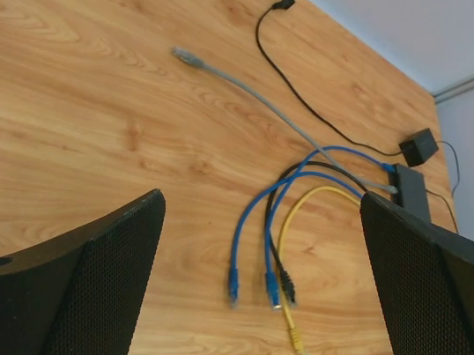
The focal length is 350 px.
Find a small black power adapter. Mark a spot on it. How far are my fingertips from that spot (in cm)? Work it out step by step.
Where the fingertips would meet: at (262, 198), depth ≈ 14.9 cm
Small black power adapter: at (418, 147), depth ≈ 72.9 cm
Ahead = object depth - fingertip depth = 72.9 - 14.9 = 58.0 cm
Right of the fingertips ≈ 32.7 cm
Down from the fingertips ≈ -2.9 cm
Total distance = √(ahead² + right² + down²) = √(58.0² + 32.7² + (-2.9)²) = 66.6 cm
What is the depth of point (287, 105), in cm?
55.2
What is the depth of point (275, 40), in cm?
58.2
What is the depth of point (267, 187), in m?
0.47
